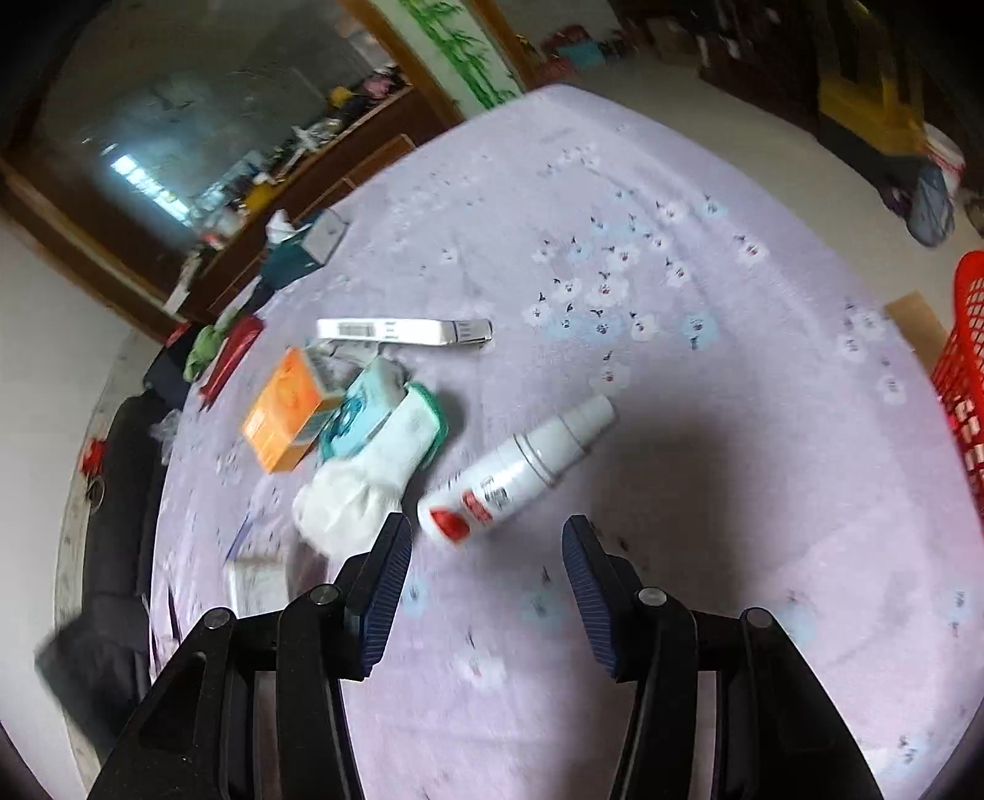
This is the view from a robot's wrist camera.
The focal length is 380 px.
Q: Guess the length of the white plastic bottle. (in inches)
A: Around 3.9 in.
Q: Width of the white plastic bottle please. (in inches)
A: Around 1.0 in.
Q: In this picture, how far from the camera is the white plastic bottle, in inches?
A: Around 6.1 in.
